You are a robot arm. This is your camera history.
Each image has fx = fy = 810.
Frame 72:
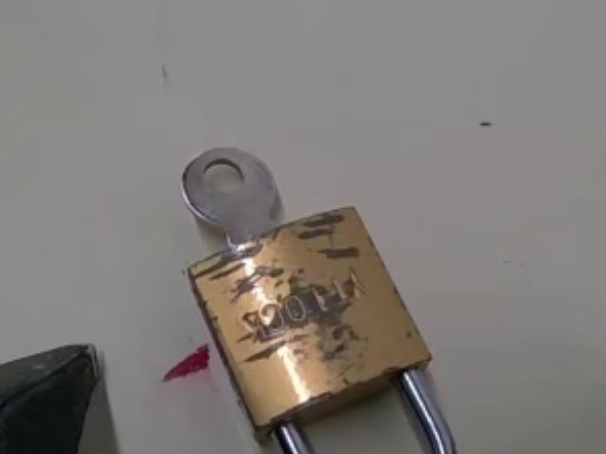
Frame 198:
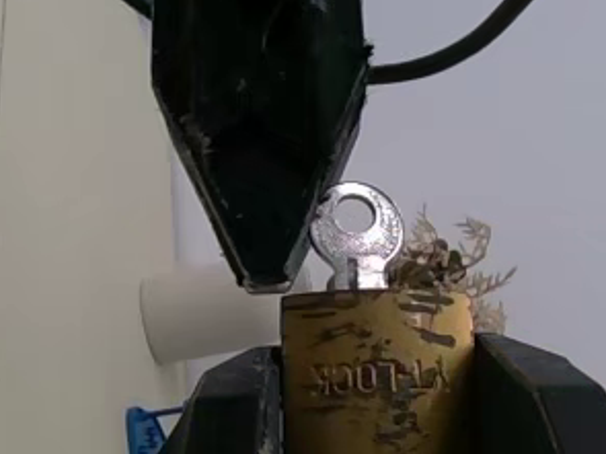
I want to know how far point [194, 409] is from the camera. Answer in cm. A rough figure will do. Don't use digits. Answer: eight centimetres
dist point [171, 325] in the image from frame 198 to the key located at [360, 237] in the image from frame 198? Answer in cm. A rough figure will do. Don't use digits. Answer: forty-seven centimetres
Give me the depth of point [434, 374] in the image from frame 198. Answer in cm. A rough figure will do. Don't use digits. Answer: ten centimetres
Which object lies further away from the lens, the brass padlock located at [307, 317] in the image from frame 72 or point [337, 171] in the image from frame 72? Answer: point [337, 171] in the image from frame 72
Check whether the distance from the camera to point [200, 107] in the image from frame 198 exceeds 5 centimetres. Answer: yes
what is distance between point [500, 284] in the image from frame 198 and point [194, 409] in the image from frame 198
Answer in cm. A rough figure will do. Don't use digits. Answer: sixty-three centimetres
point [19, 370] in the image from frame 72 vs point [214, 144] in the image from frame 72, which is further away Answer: point [214, 144] in the image from frame 72
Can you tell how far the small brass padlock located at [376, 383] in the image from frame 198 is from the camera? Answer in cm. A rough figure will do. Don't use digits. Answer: nine centimetres
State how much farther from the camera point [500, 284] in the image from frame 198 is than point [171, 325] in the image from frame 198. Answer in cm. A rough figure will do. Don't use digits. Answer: twelve centimetres
